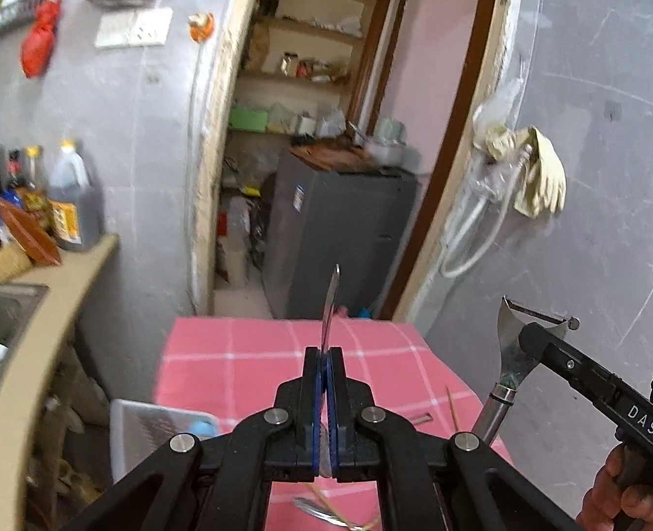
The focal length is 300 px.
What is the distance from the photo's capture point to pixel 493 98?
676mm

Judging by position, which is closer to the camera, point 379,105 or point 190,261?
point 190,261

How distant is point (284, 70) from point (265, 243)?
110.4 centimetres

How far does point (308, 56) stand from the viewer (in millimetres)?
1648

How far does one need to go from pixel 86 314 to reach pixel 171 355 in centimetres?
57.5

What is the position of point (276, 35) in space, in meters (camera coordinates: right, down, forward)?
(-0.311, -1.490, 1.517)

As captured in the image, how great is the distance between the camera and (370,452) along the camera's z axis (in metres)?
0.066

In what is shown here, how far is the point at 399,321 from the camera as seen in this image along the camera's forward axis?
3.648ft

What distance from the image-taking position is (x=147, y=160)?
22.29 inches

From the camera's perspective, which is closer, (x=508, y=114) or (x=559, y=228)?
(x=559, y=228)

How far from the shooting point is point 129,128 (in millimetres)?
512

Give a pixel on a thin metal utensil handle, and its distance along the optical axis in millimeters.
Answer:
(329, 309), 137 millimeters

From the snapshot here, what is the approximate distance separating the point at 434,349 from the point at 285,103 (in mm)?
1706

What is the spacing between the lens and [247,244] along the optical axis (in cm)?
173.5

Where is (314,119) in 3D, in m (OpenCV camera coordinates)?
(-0.071, -0.943, 1.797)

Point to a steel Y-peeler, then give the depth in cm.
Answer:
(508, 354), 15.5 cm

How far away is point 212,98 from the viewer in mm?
551

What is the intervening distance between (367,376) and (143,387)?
2.964ft

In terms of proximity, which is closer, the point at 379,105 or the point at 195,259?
the point at 195,259

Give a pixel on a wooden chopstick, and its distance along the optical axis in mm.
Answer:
[452,405], 416 mm
